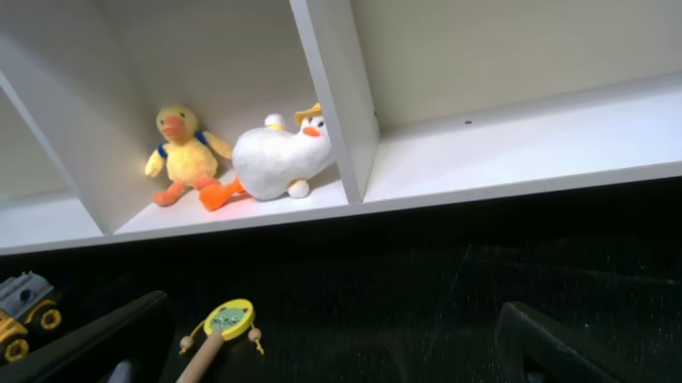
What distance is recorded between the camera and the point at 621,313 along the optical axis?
0.229 m

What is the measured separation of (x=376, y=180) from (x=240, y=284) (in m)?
0.188

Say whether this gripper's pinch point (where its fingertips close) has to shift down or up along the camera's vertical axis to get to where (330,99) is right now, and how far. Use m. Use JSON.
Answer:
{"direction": "up", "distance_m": 0.099}

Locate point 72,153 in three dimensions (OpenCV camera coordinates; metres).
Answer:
(-0.265, -0.041, 0.341)

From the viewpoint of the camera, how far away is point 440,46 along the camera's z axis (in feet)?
1.140

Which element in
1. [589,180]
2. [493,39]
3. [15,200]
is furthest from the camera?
[15,200]

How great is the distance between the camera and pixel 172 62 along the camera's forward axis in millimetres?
393

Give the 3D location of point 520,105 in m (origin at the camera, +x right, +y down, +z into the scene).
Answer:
(0.184, -0.092, 0.355)

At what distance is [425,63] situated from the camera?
1.174 ft

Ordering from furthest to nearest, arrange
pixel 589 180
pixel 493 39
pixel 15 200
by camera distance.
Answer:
pixel 15 200 > pixel 493 39 > pixel 589 180

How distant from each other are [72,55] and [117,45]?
2.17 inches

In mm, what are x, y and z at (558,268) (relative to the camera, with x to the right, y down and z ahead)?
(171, 58, 271)

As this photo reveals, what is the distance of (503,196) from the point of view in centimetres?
25.4

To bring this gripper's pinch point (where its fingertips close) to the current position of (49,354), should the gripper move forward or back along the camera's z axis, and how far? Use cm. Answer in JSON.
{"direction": "back", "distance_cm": 3.3}

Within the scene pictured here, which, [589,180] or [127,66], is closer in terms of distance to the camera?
[589,180]

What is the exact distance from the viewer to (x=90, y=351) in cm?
6.6

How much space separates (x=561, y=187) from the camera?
0.241 meters

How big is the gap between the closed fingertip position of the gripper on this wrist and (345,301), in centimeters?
22.1

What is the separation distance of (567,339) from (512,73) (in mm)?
340

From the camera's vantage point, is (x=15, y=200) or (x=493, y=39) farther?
(x=15, y=200)

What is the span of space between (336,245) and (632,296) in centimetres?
25.1

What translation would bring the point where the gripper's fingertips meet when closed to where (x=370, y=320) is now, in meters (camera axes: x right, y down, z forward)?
(0.023, 0.074, 0.186)

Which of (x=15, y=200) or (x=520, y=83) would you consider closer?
(x=520, y=83)

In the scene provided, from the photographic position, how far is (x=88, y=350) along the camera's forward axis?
6.6cm

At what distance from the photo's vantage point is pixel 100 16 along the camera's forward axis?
37.5 centimetres

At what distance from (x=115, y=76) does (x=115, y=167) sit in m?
0.104

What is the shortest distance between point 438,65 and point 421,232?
17.3cm
